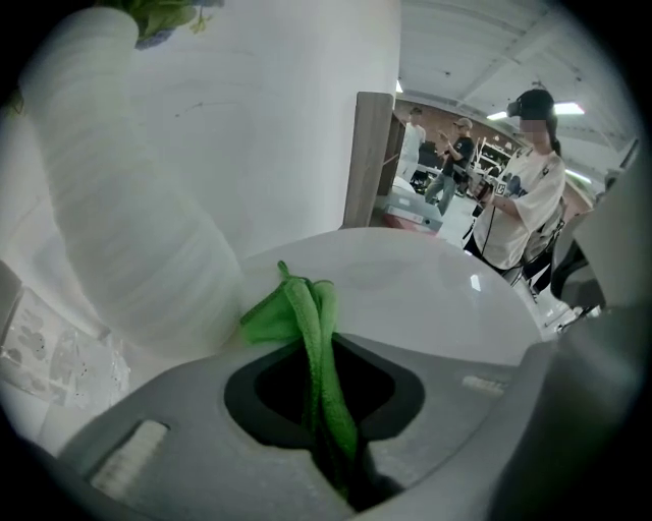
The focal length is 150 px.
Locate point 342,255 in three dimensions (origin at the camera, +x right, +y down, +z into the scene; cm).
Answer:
(2.5, -0.3, 18.4)

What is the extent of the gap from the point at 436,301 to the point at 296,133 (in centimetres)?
39.4

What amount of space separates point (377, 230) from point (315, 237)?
0.098 m

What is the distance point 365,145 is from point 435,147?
3.048 meters

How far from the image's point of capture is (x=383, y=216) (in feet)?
2.758

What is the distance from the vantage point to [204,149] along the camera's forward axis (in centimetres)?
15.0

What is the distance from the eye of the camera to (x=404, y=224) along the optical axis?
2.367 feet

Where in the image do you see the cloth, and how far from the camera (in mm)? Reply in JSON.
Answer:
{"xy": [303, 324], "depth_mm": 96}

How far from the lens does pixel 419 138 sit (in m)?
1.879

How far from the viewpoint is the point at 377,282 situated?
159 millimetres

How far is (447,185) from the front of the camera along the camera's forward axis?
77.40 inches

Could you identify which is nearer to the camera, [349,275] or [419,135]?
[349,275]

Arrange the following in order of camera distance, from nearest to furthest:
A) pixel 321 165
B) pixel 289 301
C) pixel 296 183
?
1. pixel 289 301
2. pixel 296 183
3. pixel 321 165

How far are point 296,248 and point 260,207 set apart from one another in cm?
16.3

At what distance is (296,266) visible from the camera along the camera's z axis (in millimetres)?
168

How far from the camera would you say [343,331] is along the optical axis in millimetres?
121

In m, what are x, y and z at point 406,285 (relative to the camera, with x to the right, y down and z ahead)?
(0.094, 0.030, 0.157)

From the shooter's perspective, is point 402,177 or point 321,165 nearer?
point 321,165
